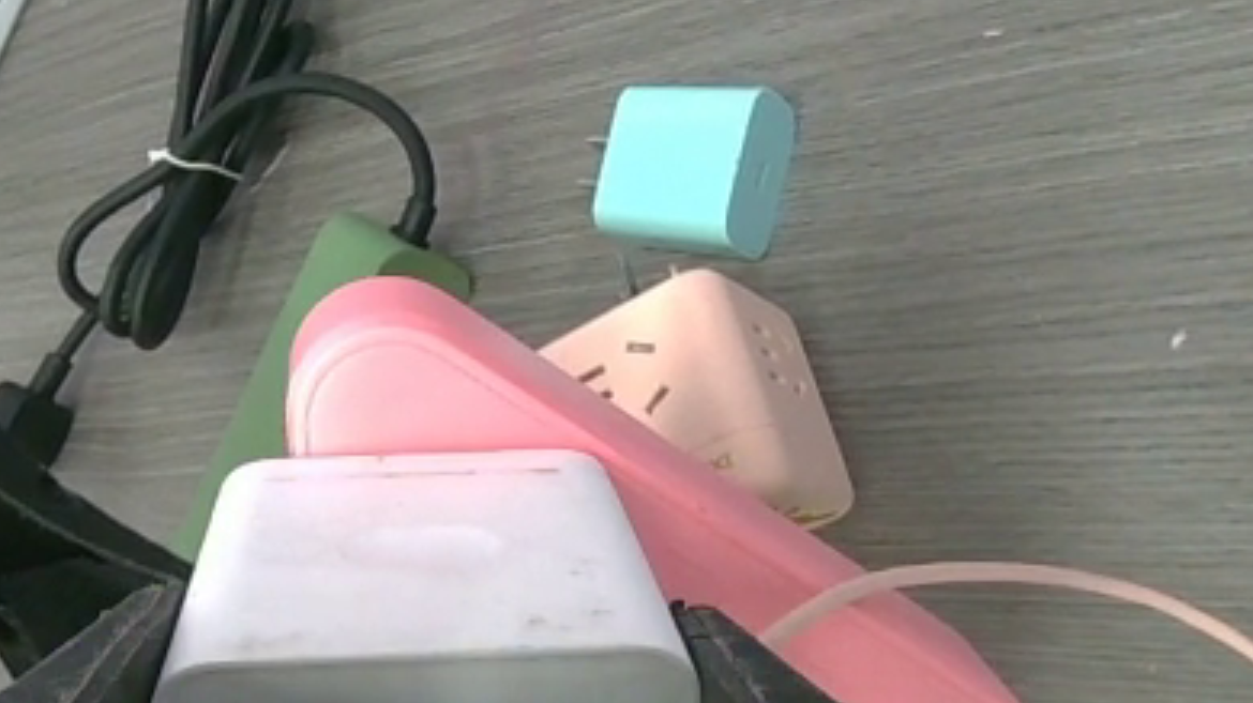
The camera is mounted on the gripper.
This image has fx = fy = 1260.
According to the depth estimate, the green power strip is 372 mm from the camera.
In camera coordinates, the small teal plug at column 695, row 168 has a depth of 325 mm.
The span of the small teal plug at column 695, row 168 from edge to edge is 49 mm.
